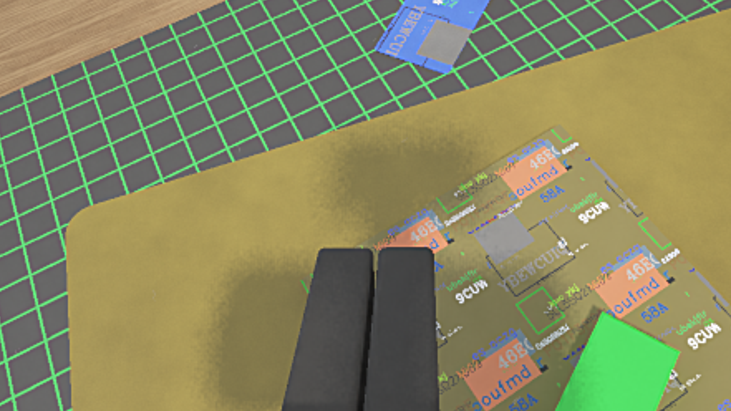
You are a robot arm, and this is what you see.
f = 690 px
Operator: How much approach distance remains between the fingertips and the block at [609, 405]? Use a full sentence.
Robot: The remaining forward travel before the fingers are even with the block at [609, 405] is 0.10 metres.
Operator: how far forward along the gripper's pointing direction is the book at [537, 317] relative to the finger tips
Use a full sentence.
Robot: The gripper's remaining advance to be level with the book at [537, 317] is 0.15 metres.
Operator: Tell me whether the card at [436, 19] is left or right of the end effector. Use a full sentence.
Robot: To center on the card at [436, 19], the arm must translate right.
